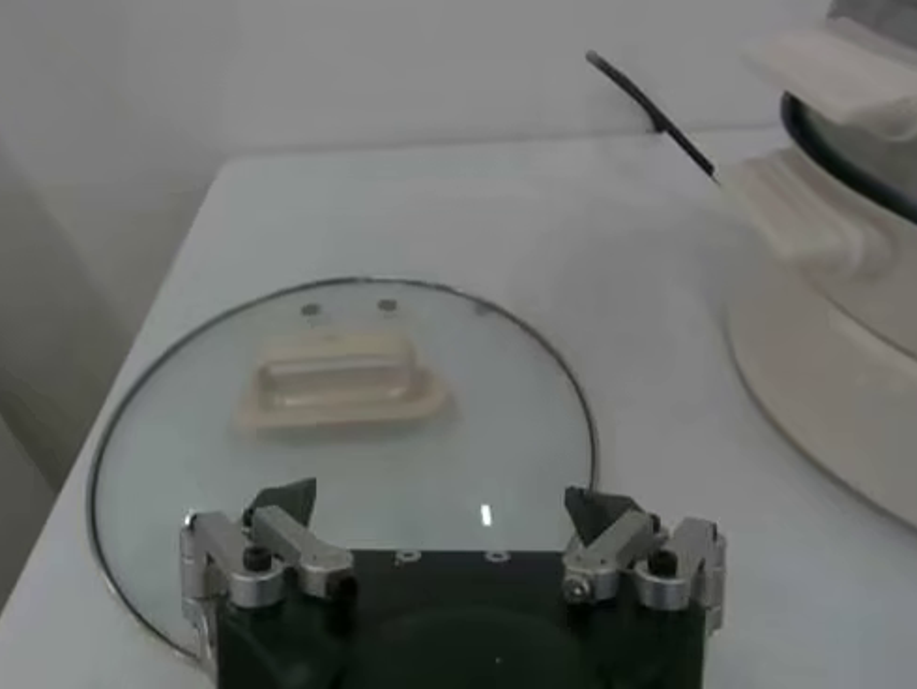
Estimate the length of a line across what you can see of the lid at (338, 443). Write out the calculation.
True span ≈ 28.0 cm
Edge pixels: (88, 515), (572, 377)
Span in pixels = √((572 - 88)² + (515 - 377)²) = 503 px
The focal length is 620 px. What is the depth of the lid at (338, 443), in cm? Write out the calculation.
Depth = focal length · true span / span in pixels = 620 · 28.0 / 503 = 34.5 cm
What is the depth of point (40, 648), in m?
0.273
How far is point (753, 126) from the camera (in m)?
0.627
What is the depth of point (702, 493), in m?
0.315
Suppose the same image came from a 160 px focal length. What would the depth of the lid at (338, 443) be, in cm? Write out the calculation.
Depth = focal length · true span / span in pixels = 160 · 28.0 / 503 = 8.9 cm
